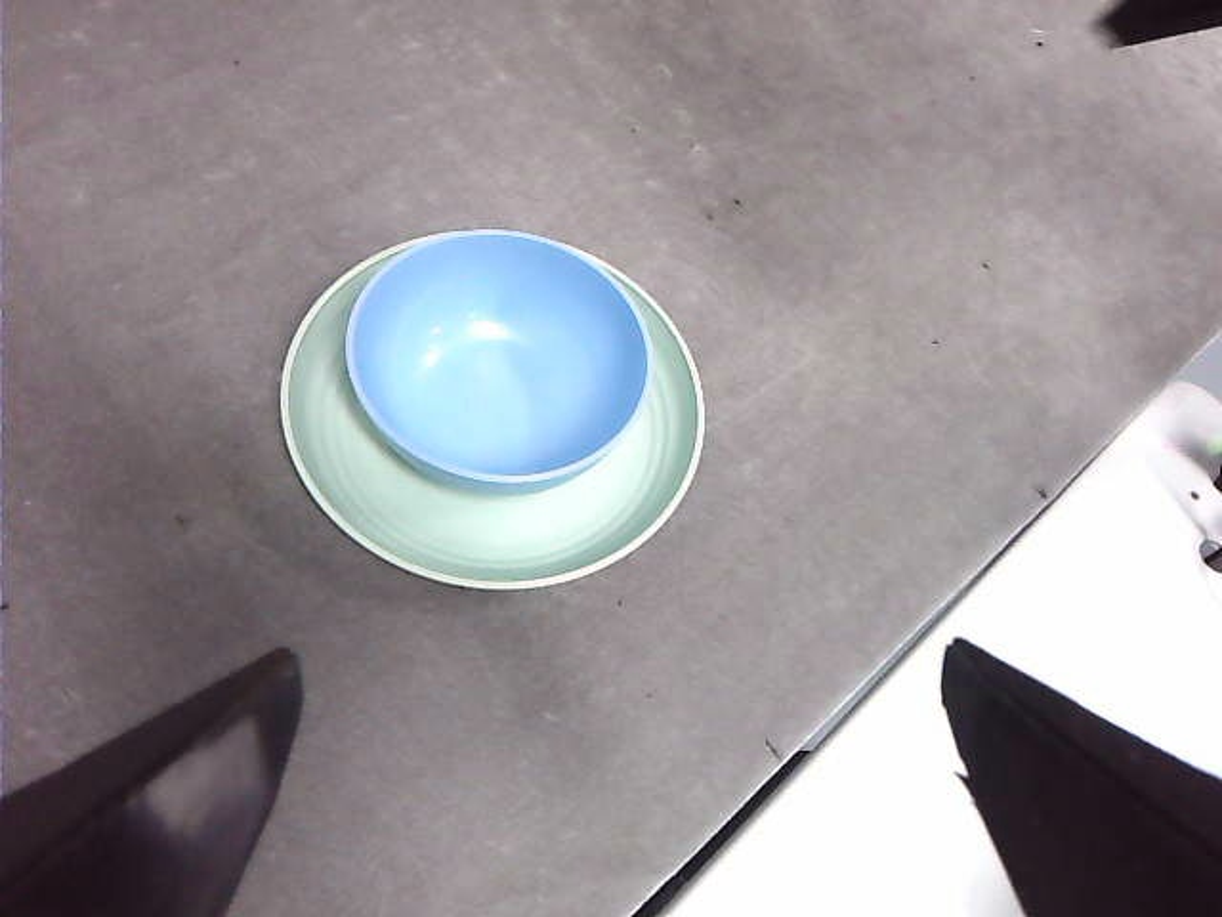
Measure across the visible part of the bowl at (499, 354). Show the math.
True span ≈ 14.1 cm
Edge pixels: (345, 342), (647, 376)
Apparent span = √((647 - 345)² + (376 - 342)²) = 304 px
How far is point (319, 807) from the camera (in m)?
0.341
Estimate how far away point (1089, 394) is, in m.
0.524
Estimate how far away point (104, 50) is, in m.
0.500
